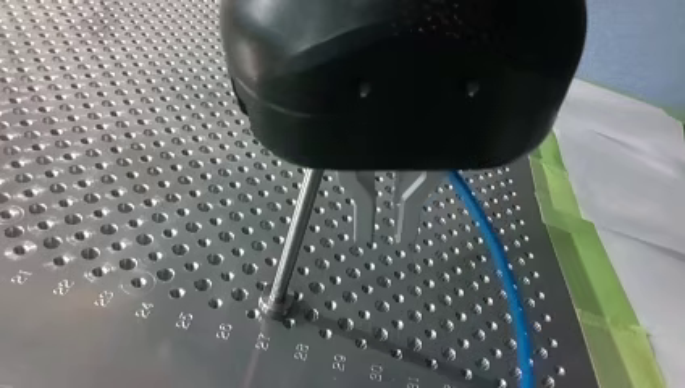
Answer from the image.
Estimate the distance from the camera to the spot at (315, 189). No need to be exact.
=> The estimated depth of the spot at (315, 189) from the camera is 0.21 m.
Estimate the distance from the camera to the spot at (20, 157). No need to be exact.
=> The estimated depth of the spot at (20, 157) from the camera is 0.30 m.
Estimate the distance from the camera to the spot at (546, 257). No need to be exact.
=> The estimated depth of the spot at (546, 257) from the camera is 0.37 m.
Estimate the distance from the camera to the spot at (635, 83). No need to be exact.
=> The estimated depth of the spot at (635, 83) from the camera is 0.83 m.
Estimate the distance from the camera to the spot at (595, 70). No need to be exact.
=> The estimated depth of the spot at (595, 70) from the camera is 0.83 m.
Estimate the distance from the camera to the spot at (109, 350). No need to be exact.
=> The estimated depth of the spot at (109, 350) from the camera is 0.22 m.
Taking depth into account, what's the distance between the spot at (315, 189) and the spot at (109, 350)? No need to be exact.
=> Measured point to point, the spot at (315, 189) and the spot at (109, 350) are 0.12 m apart.
